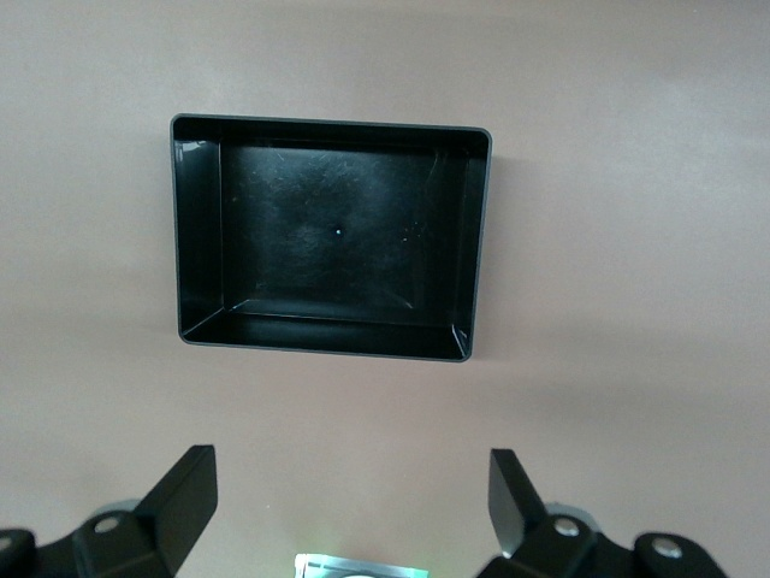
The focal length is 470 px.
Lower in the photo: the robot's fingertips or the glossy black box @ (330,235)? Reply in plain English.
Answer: In the photo, the robot's fingertips appear lower than the glossy black box @ (330,235).
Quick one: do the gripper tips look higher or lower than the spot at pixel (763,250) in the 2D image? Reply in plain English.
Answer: In the 2D image, the gripper tips appear lower than the spot at pixel (763,250).
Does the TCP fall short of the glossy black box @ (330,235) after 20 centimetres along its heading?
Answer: Yep
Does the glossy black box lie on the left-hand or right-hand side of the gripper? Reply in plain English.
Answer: From what I can see, left.
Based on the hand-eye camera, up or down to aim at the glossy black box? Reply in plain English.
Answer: I'd say up.
